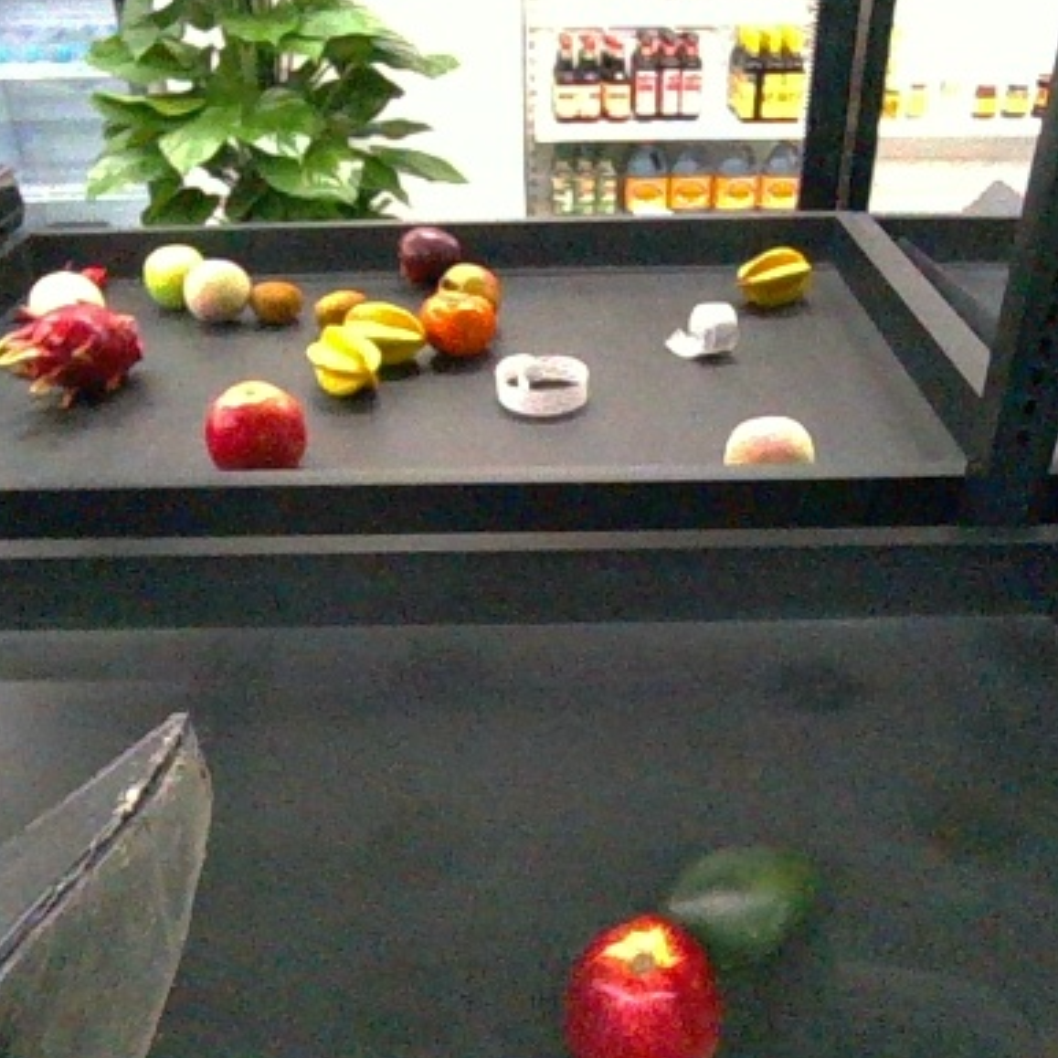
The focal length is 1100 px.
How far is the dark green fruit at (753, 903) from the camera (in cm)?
55.5
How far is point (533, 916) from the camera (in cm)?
60.7
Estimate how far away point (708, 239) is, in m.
1.529
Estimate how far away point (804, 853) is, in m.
0.641
